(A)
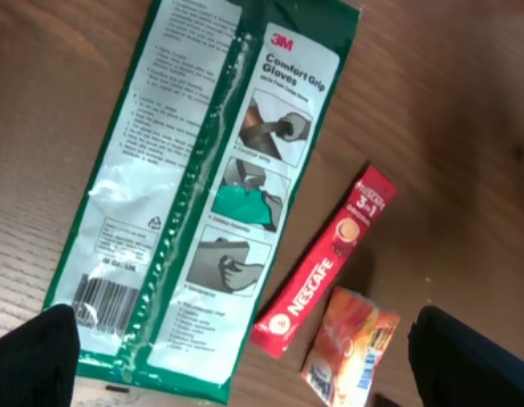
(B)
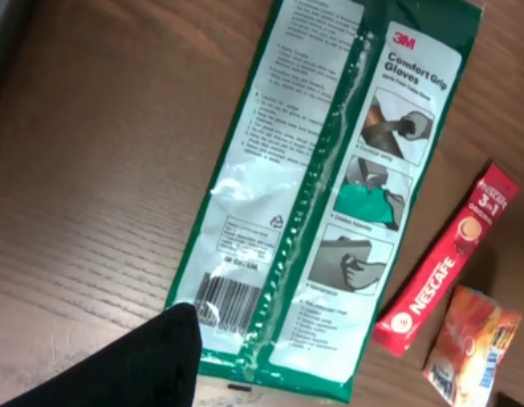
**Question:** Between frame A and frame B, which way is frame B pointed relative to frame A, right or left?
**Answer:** left

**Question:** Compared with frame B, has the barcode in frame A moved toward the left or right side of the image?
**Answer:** left

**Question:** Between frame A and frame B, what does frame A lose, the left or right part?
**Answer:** left

